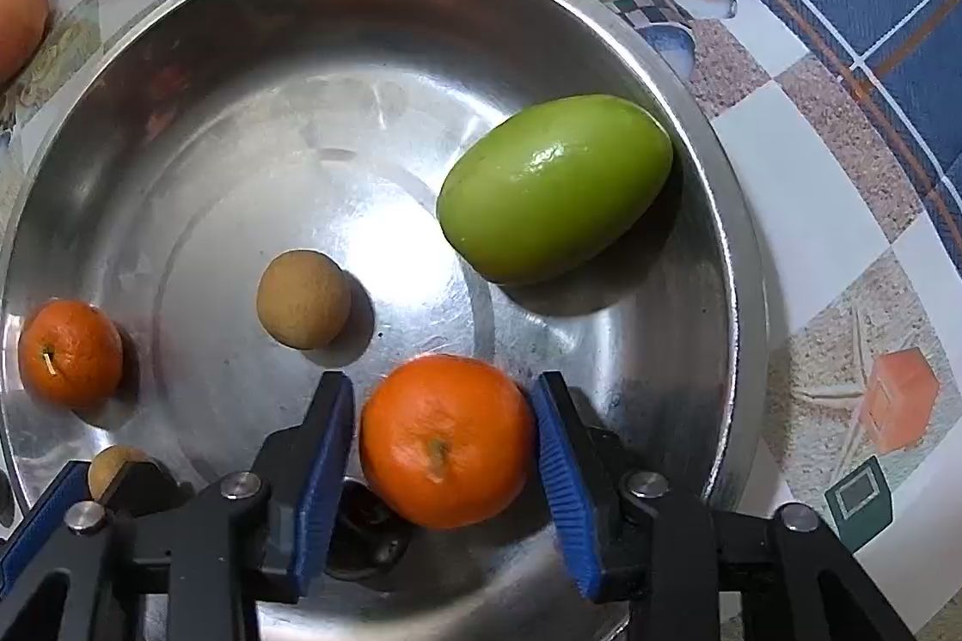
Question: If the robot must leave behind whichever item appears nearer the top of the photo, which of the smooth green oval fruit at column 557, row 182 or the matte tan round fruit at column 303, row 290 does it take?
Answer: The matte tan round fruit.

Question: Scanning this image right to left, as in Arabic, would you reach the matte tan round fruit at column 303, row 290 after or before the centre?
Answer: After.

Question: If you removed whichever of the matte tan round fruit at column 303, row 290 or the smooth green oval fruit at column 557, row 182 is further right in the image, which would remain?
Answer: The matte tan round fruit.

